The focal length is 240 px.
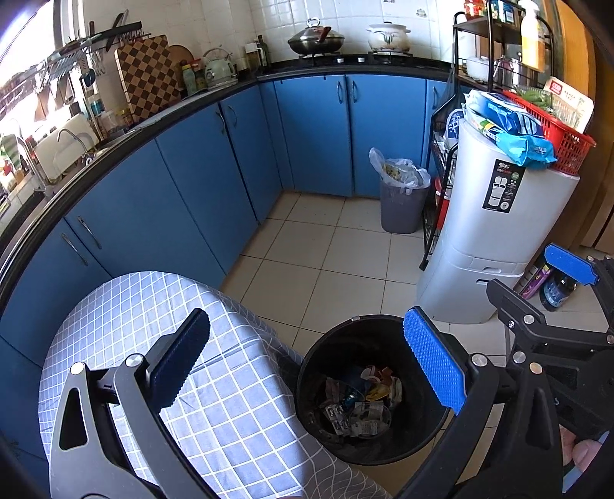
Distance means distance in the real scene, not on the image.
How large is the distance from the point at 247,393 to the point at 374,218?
46.56 inches

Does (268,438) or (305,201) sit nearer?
(268,438)

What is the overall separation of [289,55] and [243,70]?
0.347 m

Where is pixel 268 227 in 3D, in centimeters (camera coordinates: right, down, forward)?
(-21.1, -11.5, 132.9)

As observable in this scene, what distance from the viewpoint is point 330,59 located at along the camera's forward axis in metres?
1.011

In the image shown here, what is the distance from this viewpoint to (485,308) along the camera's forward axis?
26.90 inches

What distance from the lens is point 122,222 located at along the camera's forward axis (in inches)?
20.73

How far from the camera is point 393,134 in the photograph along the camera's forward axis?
101.6 cm

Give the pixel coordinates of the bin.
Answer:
(307,384)

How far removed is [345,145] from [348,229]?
446 mm

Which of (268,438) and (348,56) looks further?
(348,56)

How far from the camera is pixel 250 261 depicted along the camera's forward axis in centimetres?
116.4

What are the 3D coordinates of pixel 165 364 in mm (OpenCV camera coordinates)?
(-49, 41, 65)

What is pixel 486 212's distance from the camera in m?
0.444

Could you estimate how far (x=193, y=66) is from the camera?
1.024 meters

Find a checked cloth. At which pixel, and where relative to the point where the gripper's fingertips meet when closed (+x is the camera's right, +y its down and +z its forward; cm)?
[215, 384], offset (-10.4, 12.1, 9.3)

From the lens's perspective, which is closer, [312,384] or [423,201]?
[312,384]

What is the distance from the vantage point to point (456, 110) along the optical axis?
21.45 inches

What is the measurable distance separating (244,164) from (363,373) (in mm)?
997
